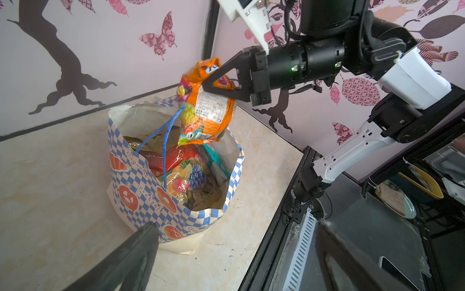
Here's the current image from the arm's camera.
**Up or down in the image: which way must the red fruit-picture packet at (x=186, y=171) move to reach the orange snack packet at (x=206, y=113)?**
up

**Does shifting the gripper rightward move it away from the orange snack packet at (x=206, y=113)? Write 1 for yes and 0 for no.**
1

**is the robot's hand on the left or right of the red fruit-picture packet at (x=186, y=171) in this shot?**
right

